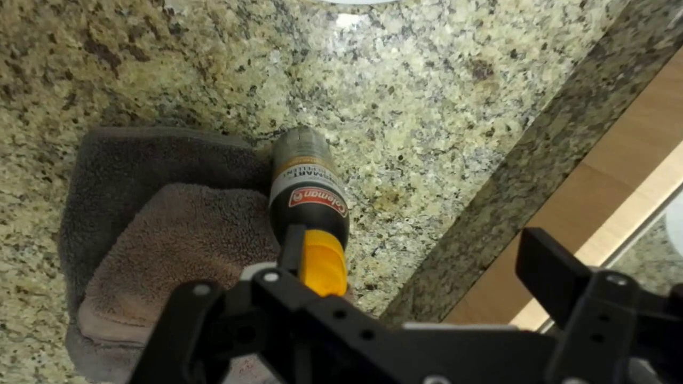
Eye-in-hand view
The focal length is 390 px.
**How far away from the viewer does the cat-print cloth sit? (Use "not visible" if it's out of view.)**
not visible

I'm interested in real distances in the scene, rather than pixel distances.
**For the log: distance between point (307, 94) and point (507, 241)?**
22.1cm or so.

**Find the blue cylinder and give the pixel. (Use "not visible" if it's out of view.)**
not visible

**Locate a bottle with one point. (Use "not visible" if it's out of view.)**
(307, 182)

